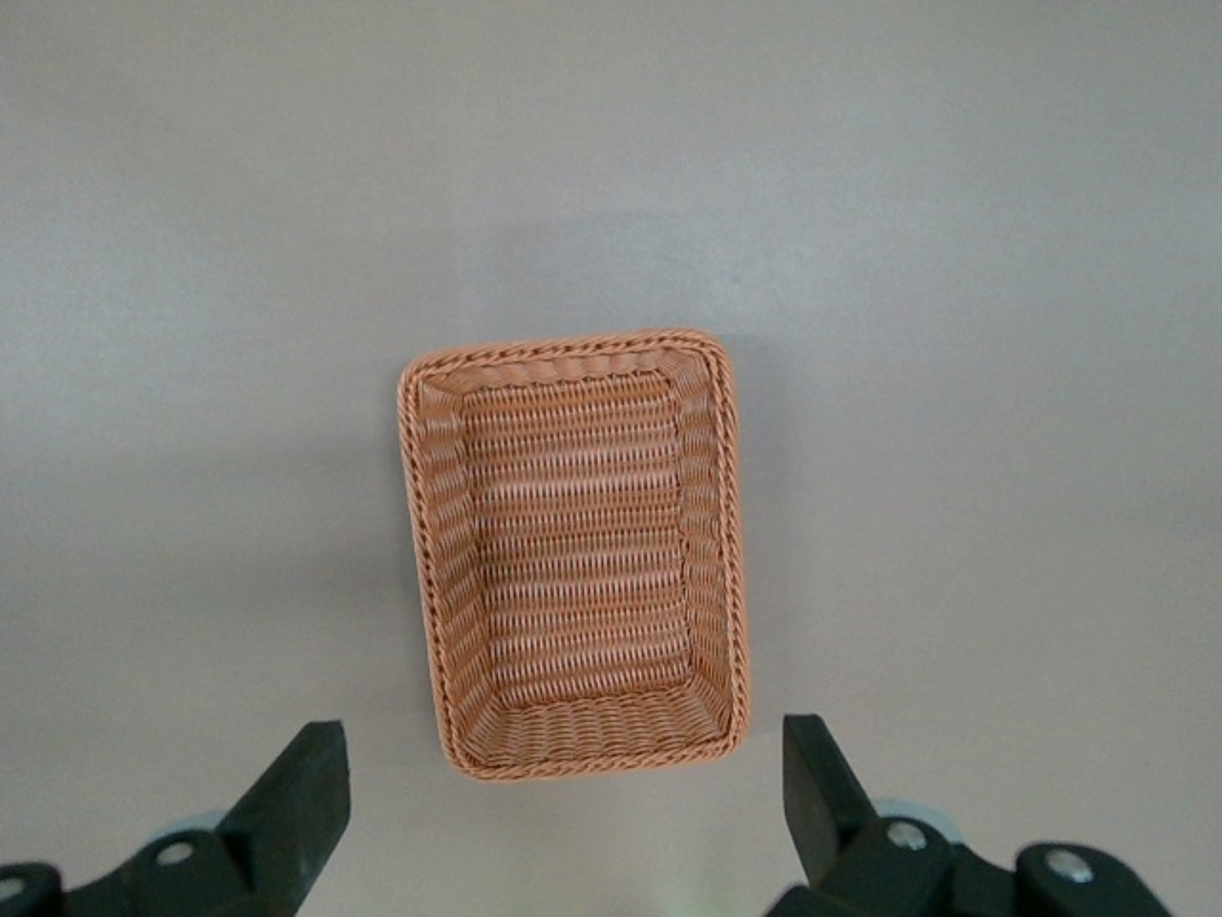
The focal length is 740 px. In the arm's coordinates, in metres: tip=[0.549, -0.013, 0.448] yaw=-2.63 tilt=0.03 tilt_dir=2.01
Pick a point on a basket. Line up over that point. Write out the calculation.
Basket: at (569, 467)
Spot straight below the gripper: (598, 455)
Offset right in the picture ≈ -0.023 m
Offset up in the picture ≈ -0.010 m
Picture right, in the arm's axes = (cos(yaw), sin(yaw)) = (cos(-2.63), sin(-2.63)) = (-0.872, -0.490)
Picture up, in the arm's axes = (-sin(yaw), cos(yaw)) = (0.490, -0.872)
Move = offset right × picture right + offset up × picture up = -0.023 × (-0.872, -0.490) + (-0.010) × (0.490, -0.872) = (0.015, 0.020) m
New position = tip + move = (0.549, -0.013) + (0.015, 0.020) = (0.564, 0.007) m
Length of the move = √(0.015² + 0.020²) = 0.025 m
Lined up before moving (within 0.02 m)? 0.025 ≥ 0.02, so no
